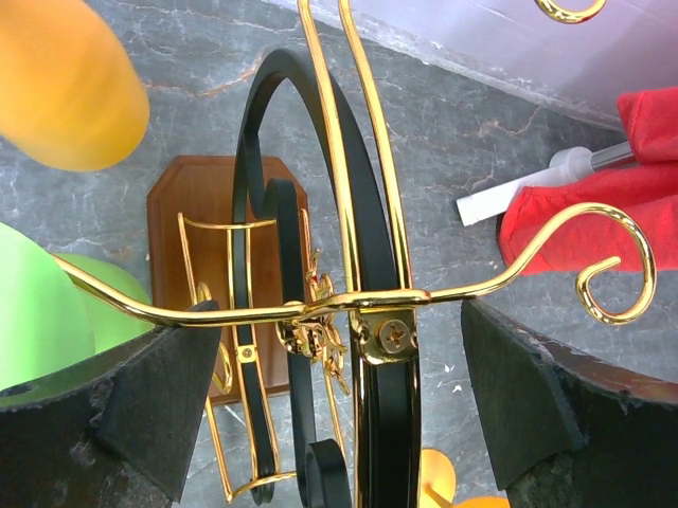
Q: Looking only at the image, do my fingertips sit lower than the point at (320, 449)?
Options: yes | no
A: no
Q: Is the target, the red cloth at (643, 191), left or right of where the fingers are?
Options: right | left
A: right
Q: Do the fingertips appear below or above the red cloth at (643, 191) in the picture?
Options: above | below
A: below
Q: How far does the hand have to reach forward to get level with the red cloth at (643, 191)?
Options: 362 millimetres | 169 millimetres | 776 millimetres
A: 169 millimetres
